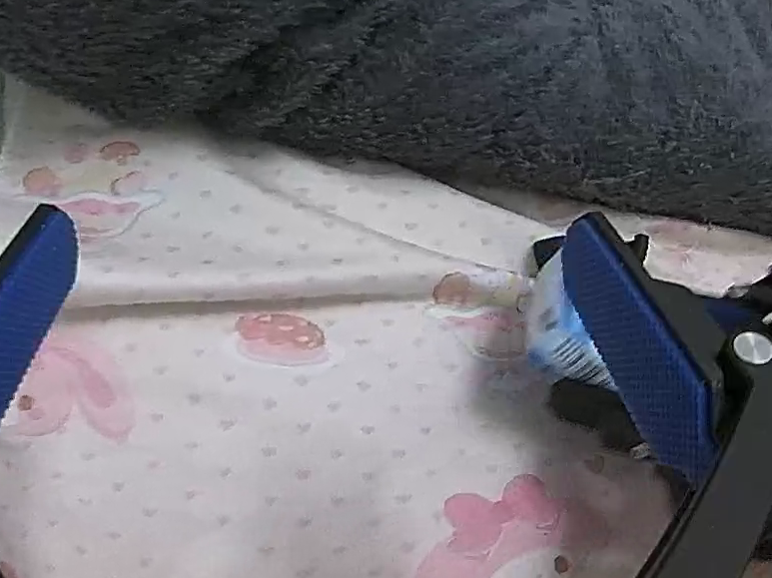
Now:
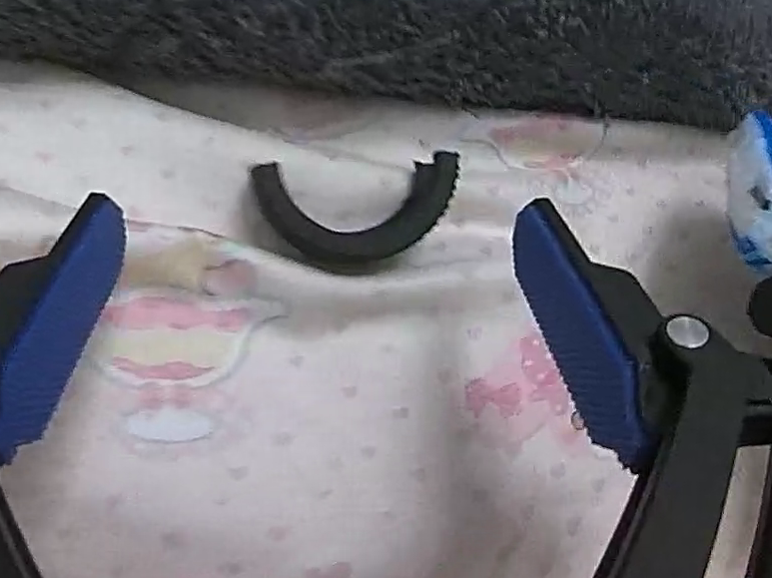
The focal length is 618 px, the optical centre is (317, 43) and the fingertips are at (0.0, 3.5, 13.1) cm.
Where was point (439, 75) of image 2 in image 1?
[632, 192]
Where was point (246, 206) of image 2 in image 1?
[530, 263]
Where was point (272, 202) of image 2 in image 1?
[544, 261]
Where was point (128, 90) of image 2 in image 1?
[451, 186]
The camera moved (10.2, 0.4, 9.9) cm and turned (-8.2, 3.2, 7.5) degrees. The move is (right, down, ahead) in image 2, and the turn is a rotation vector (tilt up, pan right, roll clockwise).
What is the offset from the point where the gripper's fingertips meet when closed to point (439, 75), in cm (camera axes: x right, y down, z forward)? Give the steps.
In image 1: (632, 192)
Lens distortion: too large to triangulate
Depth by eye ≈ 16.4 cm
Right of the camera = (x - centre x) * depth / focal length = (439 - 317) * 16.4 / 618 = 3.2 cm
Down from the camera = (y - centre y) * depth / focal length = (75 - 43) * 16.4 / 618 = 0.8 cm
Offset = (right, down, depth) - fingertips = (3.2, 0.8, 16.4) - (0.0, 3.5, 13.1) = (3.2, -2.7, 3.3) cm
Between the fingers? no
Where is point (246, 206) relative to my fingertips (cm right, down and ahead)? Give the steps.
In image 1: (530, 263)
Lens distortion: too large to triangulate
Depth by eye ≈ 14.7 cm
Right of the camera = (x - centre x) * depth / focal length = (246 - 317) * 14.7 / 618 = -1.7 cm
Down from the camera = (y - centre y) * depth / focal length = (206 - 43) * 14.7 / 618 = 3.9 cm
Offset = (right, down, depth) - fingertips = (-1.7, 3.9, 14.7) - (0.0, 3.5, 13.1) = (-1.7, 0.4, 1.6) cm
Between the fingers? maybe
